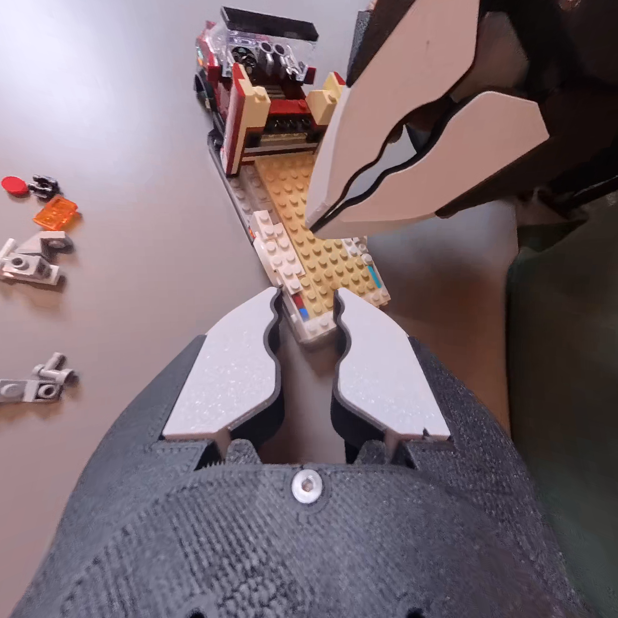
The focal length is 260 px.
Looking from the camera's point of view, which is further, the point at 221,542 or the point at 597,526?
the point at 597,526

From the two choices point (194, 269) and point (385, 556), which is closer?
point (385, 556)

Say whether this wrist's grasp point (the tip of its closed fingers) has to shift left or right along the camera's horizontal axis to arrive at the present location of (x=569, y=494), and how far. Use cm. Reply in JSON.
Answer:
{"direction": "right", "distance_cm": 17.7}

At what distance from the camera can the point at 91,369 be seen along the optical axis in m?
0.114

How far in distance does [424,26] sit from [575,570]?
0.990 ft

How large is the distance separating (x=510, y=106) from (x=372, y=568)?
0.437ft

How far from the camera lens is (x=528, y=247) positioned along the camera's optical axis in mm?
268

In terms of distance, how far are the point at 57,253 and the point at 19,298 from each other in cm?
2.4

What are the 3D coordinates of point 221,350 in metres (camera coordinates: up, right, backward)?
(-0.014, -0.029, -0.087)

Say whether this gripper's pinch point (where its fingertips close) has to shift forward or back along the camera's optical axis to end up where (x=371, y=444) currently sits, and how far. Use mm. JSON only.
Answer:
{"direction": "back", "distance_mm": 84}

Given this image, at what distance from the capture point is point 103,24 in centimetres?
15.1

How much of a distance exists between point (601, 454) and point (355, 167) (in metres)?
0.237

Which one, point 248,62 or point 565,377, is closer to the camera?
point 248,62

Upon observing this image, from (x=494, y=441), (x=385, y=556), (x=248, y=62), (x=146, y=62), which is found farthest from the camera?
(x=146, y=62)

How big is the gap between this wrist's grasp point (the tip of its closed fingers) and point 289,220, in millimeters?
45

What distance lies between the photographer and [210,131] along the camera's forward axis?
0.164m

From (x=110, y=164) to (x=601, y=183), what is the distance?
478mm

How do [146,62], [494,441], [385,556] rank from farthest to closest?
1. [146,62]
2. [494,441]
3. [385,556]

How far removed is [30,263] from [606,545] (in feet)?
1.121

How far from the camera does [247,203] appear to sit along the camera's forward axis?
0.510 feet

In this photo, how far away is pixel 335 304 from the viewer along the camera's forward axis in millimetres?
119

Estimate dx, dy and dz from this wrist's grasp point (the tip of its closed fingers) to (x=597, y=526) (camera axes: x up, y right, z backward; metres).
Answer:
(-0.146, 0.182, -0.019)

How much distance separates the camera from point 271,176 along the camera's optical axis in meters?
0.151

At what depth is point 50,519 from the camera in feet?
0.325

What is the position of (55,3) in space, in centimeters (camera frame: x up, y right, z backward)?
(16.9, -14.0, -14.3)

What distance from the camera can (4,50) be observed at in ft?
0.420

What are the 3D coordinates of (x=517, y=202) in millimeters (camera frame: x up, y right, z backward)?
(125, 245, -305)
